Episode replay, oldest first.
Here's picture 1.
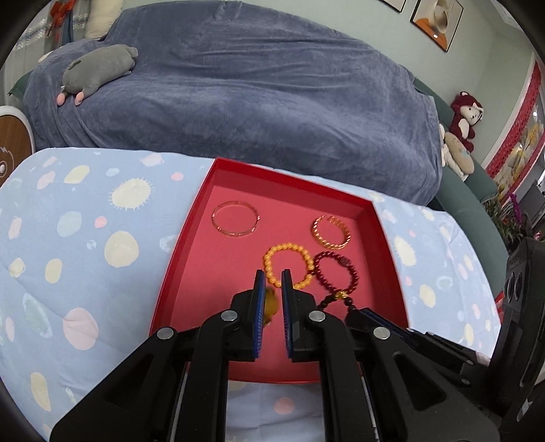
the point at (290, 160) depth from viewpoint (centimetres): 77.1
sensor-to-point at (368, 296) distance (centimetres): 24.0
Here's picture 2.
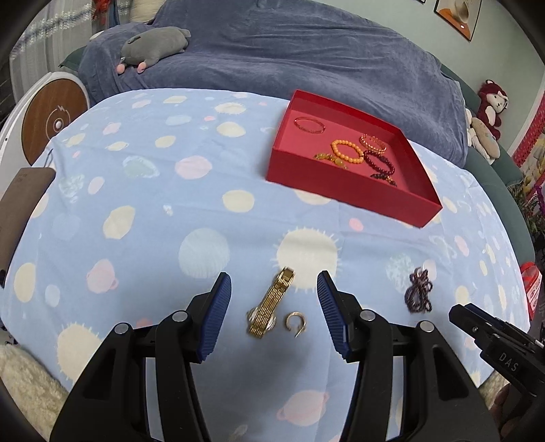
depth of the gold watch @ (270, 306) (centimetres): 16.1
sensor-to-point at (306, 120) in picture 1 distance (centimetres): 72.3
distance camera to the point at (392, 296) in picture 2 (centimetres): 18.5
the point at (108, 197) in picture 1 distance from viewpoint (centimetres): 22.7
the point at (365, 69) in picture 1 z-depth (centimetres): 92.9
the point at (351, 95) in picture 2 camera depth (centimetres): 76.1
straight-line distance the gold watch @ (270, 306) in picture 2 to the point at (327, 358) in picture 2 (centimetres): 6.7
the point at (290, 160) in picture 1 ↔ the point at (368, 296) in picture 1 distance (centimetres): 62.6
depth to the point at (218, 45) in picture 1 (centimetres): 75.5
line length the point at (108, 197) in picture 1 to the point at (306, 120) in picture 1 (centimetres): 70.5
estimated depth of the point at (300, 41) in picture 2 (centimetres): 85.5
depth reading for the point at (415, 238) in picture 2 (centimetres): 24.0
